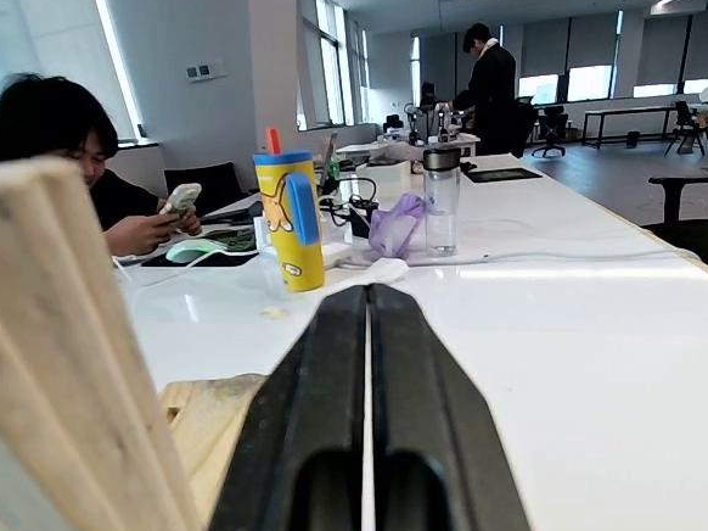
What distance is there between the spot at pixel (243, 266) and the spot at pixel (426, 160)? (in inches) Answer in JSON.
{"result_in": 15.7}
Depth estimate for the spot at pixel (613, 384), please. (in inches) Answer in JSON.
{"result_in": 12.7}
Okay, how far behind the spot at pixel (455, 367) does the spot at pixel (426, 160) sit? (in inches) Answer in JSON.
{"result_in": 22.9}
